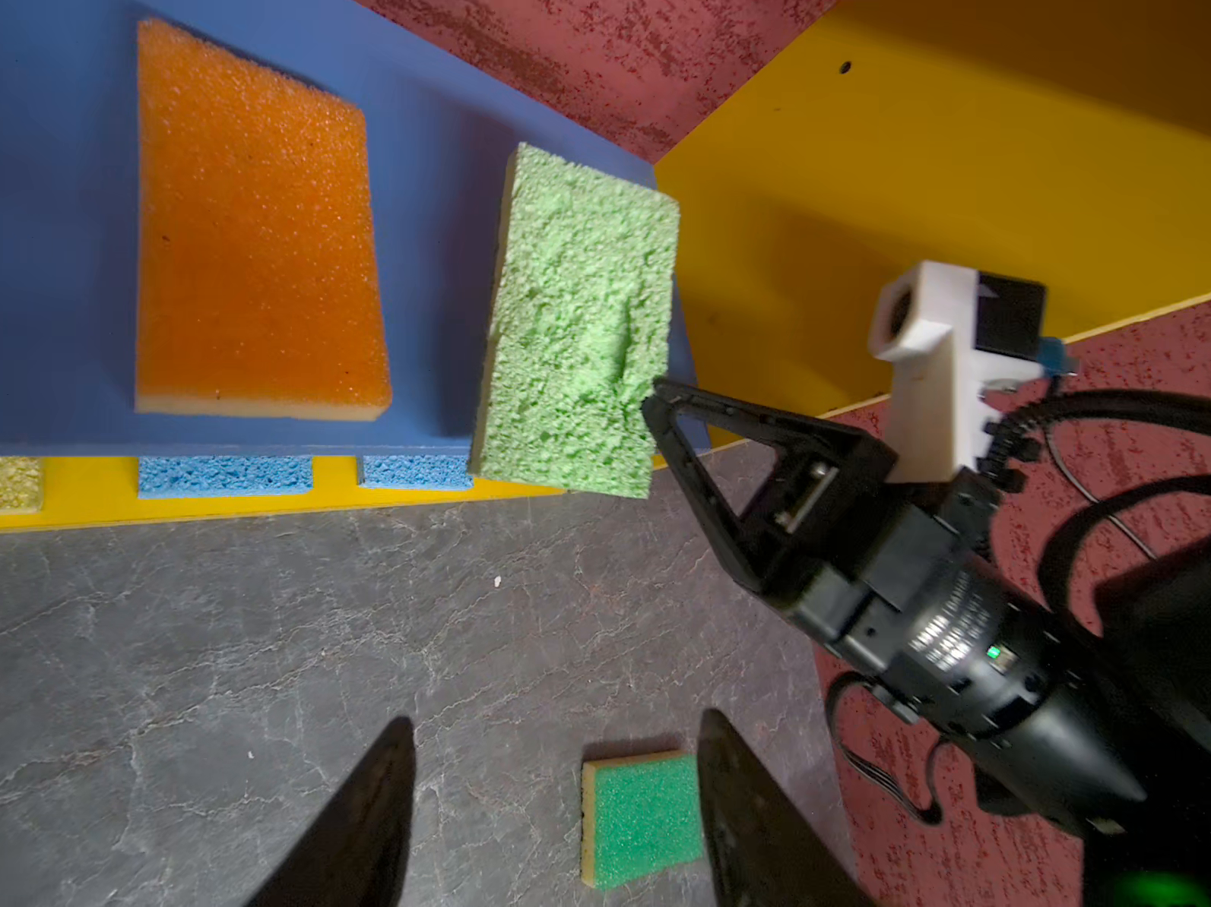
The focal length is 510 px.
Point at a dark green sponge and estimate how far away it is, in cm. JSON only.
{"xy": [641, 794], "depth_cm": 39.3}
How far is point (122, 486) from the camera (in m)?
0.247
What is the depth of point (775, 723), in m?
0.550
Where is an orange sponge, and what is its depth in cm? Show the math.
Location: (261, 329)
Edges: (263, 416), (265, 68)
Size in pixels = √((265 - 263)² + (416 - 68)²) = 348 px
Physical size ≈ 11.6 cm
Depth = focal length × physical size / size in pixels = 510 × 11.6 / 348 = 17.0 cm
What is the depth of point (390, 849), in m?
0.081
